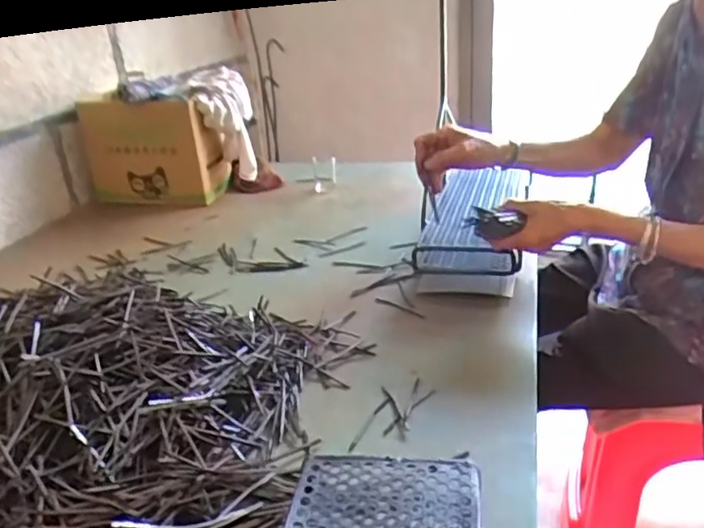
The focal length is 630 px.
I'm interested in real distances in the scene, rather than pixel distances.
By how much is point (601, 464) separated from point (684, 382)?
224 millimetres

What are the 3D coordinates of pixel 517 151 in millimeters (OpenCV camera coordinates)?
(266, -181, 1011)

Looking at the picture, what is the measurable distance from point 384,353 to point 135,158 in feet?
3.11

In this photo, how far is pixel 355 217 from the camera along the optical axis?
4.283 ft

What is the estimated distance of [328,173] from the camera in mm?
1604

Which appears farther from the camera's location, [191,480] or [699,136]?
[699,136]

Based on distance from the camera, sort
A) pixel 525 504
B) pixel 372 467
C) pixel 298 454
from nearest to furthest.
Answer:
pixel 372 467 → pixel 525 504 → pixel 298 454

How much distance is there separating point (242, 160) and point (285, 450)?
101.6cm

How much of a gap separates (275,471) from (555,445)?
35.04 inches

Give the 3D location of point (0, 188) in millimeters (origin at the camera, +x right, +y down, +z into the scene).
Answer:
(-759, -164, 1359)

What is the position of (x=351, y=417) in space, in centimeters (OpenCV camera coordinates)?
(-0.1, 17.5, 71.8)

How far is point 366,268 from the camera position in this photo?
3.624 ft

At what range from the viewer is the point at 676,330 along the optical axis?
2.882 feet

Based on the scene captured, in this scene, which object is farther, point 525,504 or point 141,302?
point 141,302

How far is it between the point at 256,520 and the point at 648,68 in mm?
737

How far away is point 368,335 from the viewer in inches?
34.63

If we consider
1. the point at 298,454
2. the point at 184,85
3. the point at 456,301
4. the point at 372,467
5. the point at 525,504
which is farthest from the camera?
the point at 184,85

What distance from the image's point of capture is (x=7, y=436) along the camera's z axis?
649 millimetres

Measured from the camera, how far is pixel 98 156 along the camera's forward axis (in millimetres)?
1532

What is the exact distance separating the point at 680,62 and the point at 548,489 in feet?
3.00

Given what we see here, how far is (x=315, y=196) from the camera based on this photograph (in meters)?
1.57

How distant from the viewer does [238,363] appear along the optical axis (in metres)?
0.75
